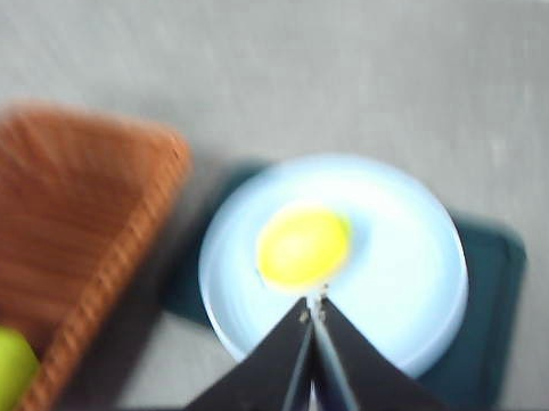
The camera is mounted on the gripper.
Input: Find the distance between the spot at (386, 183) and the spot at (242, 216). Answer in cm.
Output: 12.4 centimeters.
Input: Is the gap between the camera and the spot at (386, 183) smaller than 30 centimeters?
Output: No.
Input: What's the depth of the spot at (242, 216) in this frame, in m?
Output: 0.421 meters.
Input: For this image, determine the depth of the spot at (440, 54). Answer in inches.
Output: 22.1 inches.
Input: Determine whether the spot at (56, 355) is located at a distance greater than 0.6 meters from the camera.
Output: No.
